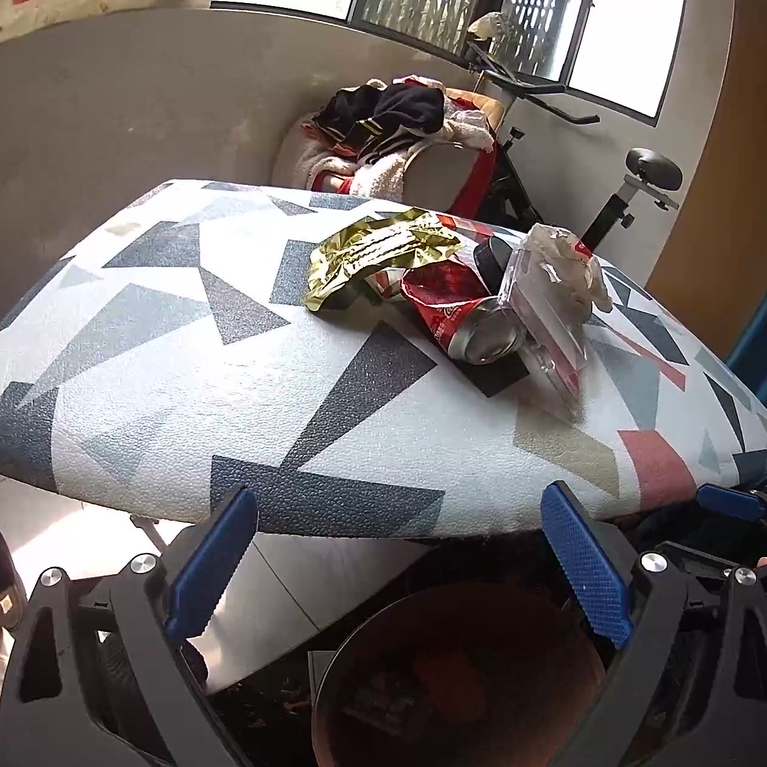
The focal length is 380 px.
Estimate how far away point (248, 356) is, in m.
0.232
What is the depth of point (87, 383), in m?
0.177
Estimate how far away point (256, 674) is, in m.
0.421
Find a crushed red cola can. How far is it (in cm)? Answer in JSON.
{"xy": [465, 317], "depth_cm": 23.8}
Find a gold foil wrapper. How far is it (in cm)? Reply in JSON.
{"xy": [414, 238], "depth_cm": 29.1}
